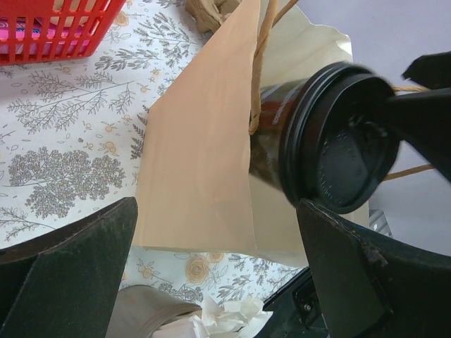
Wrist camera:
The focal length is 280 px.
Q: What is the remaining forward travel for the fingers to reach the paper bag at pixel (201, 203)? Answer in a sentence.
A: The approach-axis offset between the TCP and the paper bag is 3.5cm.
Q: Along the approach direction, how far is the black lid past the fingertips? Answer in a sentence.
A: The approach depth from the fingertips to the black lid is about 2.2cm.
Q: Where is the paper bag left-right relative to the gripper fingers, and how far? Answer in a sentence.
A: Lining my fingers up with the paper bag takes a sideways move of 1.3cm to the left.
Q: how much do we shift the wrist sideways to center the fingers on the black lid
Answer in a sentence.
A: Relative to the jaws, the side-to-side position of the black lid is 6.5cm to the right.
